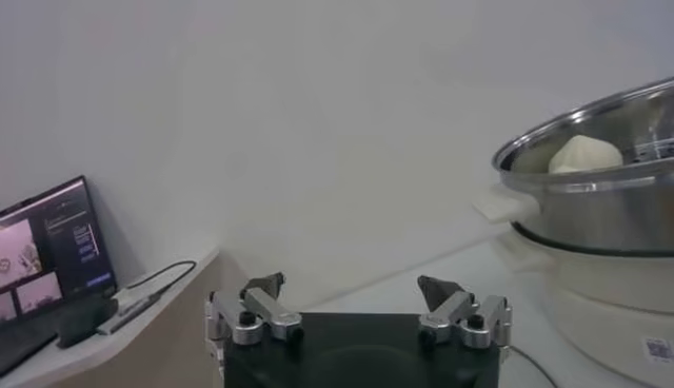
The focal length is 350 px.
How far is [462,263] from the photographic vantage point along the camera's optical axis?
64.5 cm

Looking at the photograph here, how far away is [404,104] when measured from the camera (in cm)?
64.5

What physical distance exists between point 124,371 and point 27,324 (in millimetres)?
221

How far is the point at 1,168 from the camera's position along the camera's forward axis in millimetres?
724

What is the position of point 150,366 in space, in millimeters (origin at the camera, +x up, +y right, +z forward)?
(-390, -432, 785)

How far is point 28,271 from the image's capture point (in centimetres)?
71.9

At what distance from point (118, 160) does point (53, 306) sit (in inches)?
12.91

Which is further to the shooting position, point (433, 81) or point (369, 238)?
point (369, 238)

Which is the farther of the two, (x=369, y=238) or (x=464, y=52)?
(x=369, y=238)

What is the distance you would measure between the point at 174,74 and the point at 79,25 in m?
0.204

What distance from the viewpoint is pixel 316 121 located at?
663mm

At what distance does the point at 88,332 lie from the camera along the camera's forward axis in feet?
1.522

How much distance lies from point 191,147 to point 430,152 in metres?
0.470

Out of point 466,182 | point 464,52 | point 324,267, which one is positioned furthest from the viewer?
point 324,267

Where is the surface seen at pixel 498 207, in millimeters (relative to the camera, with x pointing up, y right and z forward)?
(-11, 158, 342)

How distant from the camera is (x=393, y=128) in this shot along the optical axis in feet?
2.149

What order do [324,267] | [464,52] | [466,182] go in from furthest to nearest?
[324,267] > [466,182] > [464,52]

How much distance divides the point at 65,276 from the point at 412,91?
0.790m

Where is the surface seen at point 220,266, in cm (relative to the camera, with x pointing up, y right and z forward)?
(-14.9, -25.0, 73.2)

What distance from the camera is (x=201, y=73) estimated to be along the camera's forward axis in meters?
0.660

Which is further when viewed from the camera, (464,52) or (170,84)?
(170,84)

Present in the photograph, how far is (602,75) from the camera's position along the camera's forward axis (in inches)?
23.75

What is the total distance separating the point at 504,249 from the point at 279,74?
1.608 feet
